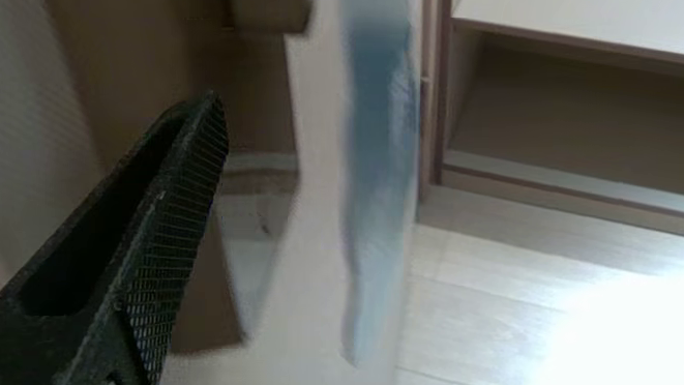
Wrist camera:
what depth is the spot at (x=592, y=88) at
(1) 1.07 meters
(2) 2.29 meters
(3) 3.36 meters
(4) 1.57 meters

4

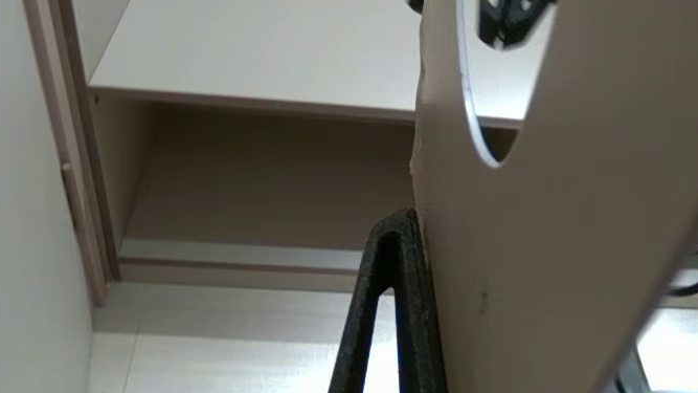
what depth is the spot at (x=54, y=106) at
(1) 1.00 meters
(2) 0.21 meters
(3) 0.46 meters
(4) 2.18 meters

1

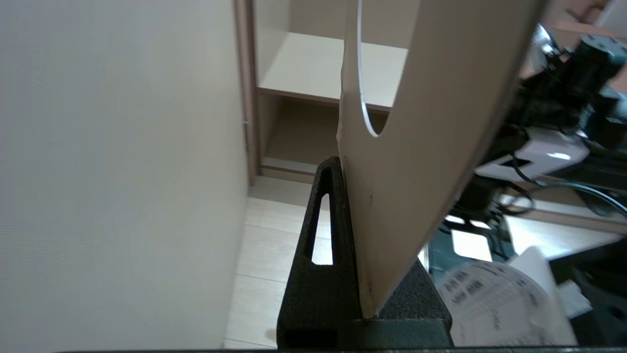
what depth is the spot at (x=170, y=18) at
(1) 0.29 meters
(2) 0.53 meters

2

